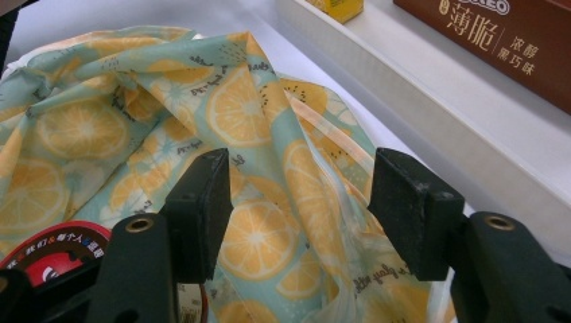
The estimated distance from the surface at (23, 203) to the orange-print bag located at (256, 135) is 15.6 centimetres.
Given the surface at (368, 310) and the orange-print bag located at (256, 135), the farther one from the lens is the orange-print bag located at (256, 135).
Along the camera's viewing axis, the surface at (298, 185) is 9.7 centimetres out.
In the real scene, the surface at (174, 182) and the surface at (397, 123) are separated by 16.1 centimetres, point to point.
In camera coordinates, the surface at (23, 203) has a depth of 18.4 centimetres.
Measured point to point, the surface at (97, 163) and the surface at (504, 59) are 29.1 centimetres apart.
